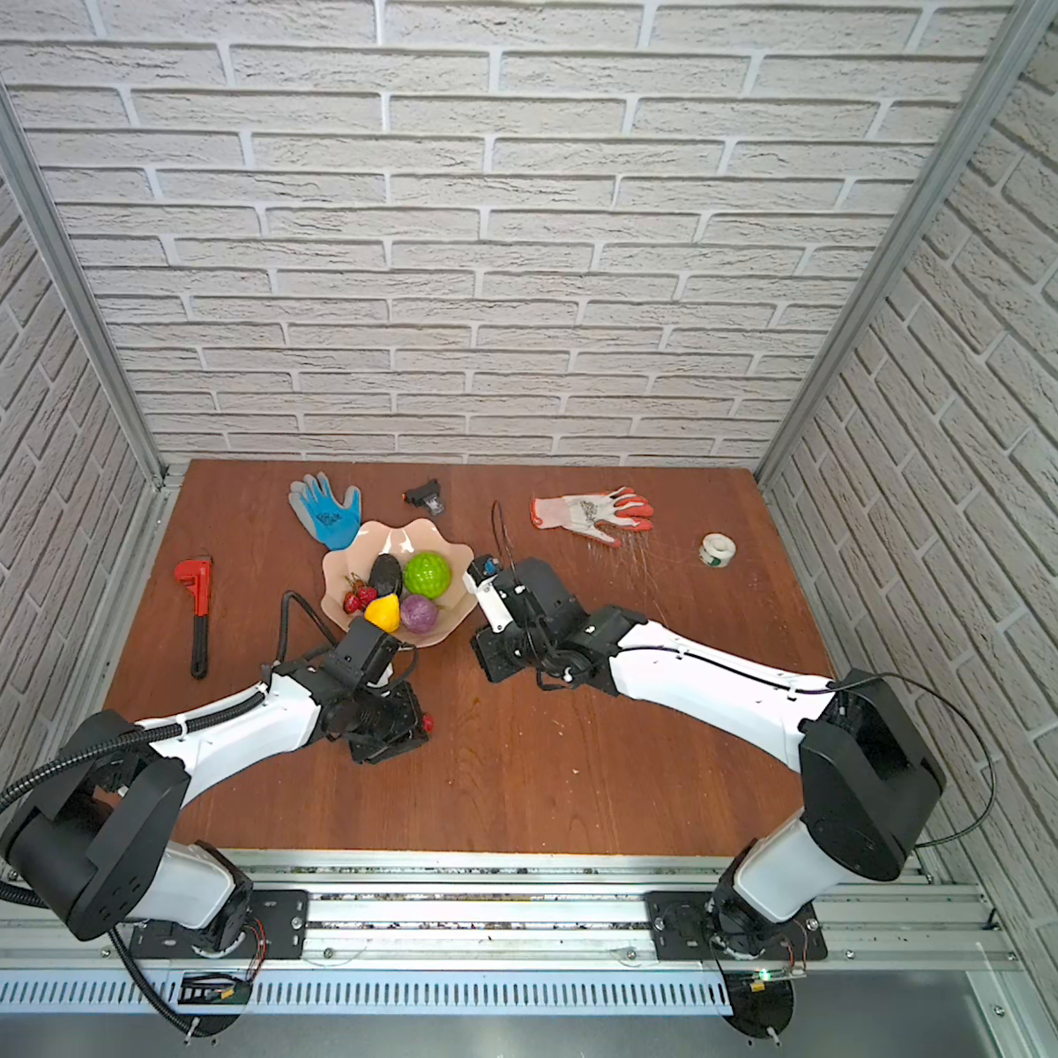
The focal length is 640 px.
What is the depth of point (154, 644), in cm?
99.7
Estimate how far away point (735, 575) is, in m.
1.10
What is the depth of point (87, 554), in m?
1.04
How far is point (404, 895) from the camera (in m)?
0.79
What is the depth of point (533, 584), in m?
0.67
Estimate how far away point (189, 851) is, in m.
0.59
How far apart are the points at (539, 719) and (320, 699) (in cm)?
42.0
